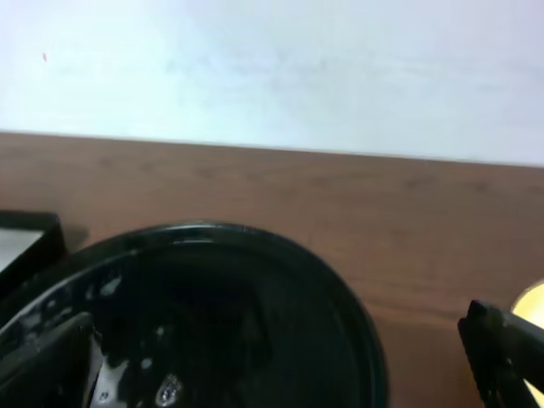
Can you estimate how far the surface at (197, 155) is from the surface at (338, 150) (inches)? 9.7 in
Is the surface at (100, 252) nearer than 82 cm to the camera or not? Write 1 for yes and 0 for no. 1
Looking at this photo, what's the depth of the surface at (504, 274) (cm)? 35.9 cm
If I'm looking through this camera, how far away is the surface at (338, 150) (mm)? 621 mm
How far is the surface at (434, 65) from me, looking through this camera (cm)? 51.0 cm
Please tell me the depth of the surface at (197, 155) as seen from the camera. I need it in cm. 65.3 cm
